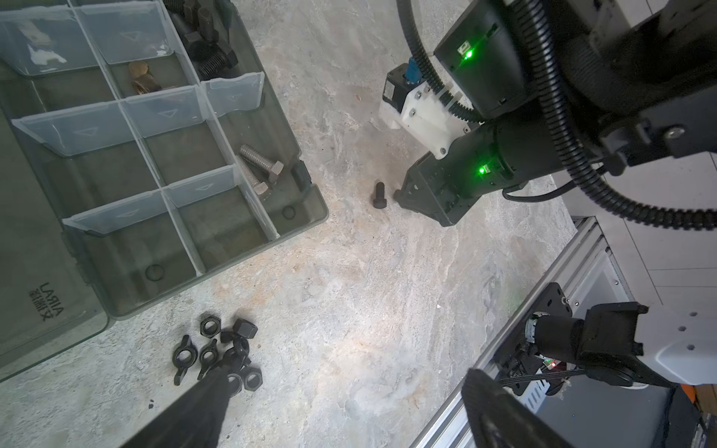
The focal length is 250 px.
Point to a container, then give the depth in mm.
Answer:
(248, 131), 291 mm

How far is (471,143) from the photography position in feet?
0.729

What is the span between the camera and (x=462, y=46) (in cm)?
16.5

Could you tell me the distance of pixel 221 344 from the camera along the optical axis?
10.02 inches

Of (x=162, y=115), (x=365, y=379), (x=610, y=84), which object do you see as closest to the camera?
(x=610, y=84)

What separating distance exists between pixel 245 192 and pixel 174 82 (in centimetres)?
13.8

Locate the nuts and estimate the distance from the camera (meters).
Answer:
(217, 349), 0.253 meters

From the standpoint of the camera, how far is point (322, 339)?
0.295 meters

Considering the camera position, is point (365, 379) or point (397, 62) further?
point (397, 62)

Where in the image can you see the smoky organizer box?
[310, 221]

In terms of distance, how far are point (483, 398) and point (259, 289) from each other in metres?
0.241

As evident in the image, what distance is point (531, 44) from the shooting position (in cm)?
14.7

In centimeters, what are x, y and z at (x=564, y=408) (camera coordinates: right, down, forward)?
(38.4, 28.3, 43.9)

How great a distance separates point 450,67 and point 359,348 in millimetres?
283

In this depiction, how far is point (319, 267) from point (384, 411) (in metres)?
0.188

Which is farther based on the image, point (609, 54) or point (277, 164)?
point (277, 164)

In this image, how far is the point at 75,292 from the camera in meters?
0.203

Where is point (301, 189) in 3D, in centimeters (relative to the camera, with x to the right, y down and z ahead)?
(-5.3, -5.1, 28.9)

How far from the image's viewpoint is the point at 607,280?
0.542m

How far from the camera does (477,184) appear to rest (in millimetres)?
230
